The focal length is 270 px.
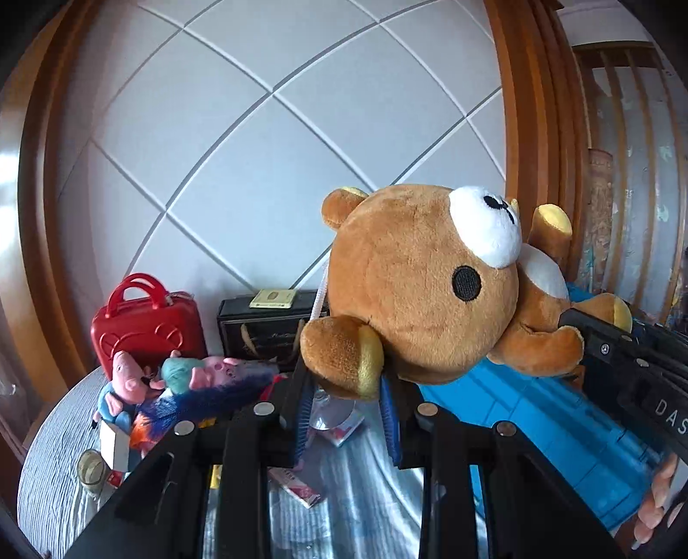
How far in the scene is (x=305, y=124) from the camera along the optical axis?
0.606 meters

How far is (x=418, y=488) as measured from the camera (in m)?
0.331

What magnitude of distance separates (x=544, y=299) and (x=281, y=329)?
1.896 ft

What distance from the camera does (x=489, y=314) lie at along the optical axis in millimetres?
103

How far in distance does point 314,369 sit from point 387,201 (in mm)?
85

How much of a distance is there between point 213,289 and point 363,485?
61.1cm

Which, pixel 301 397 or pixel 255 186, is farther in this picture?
pixel 255 186

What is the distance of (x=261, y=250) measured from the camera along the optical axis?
2.245 ft

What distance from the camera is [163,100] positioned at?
47.4cm

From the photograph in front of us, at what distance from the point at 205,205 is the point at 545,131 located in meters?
1.086

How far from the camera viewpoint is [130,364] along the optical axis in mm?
409

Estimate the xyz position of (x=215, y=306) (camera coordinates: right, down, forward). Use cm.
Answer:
(-36.9, 7.5, 69.7)

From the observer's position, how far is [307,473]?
1.243 feet

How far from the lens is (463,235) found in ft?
0.347

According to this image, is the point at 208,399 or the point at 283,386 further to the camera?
the point at 208,399

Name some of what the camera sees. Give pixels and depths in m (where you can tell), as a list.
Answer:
- red toy suitcase (144, 326): 0.454 m
- white carton (114, 444)
- small jar (90, 467)
- brown plush bear (412, 292): 0.107 m
- black box (261, 326): 0.606 m
- feathery blue toy (205, 400): 0.398 m

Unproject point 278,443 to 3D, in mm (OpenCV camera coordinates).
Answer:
(-20, 49, 67)

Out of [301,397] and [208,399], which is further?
[208,399]
